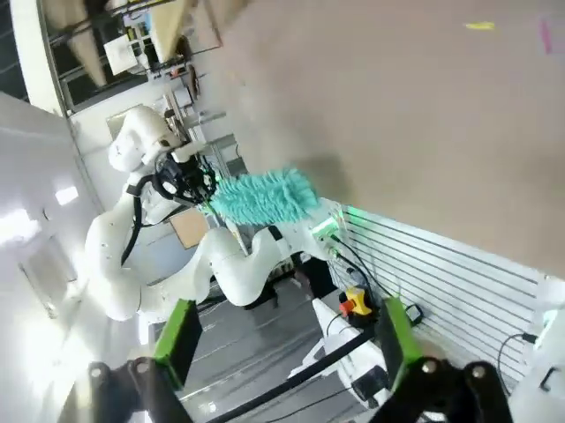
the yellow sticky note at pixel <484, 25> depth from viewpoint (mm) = 200
